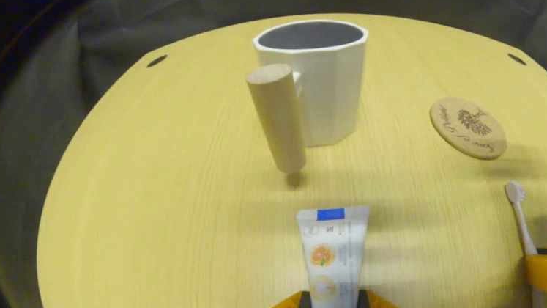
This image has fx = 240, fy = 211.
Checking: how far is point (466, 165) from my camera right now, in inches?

Estimated at 6.1 in.

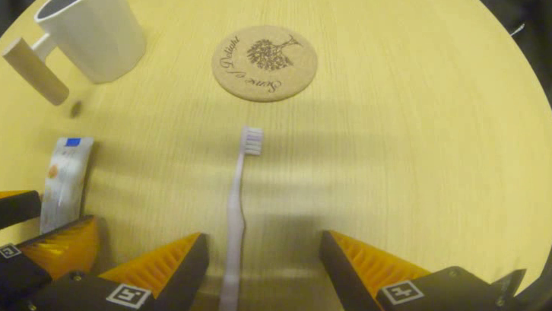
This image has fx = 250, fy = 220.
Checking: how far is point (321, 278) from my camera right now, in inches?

Estimated at 6.9 in.

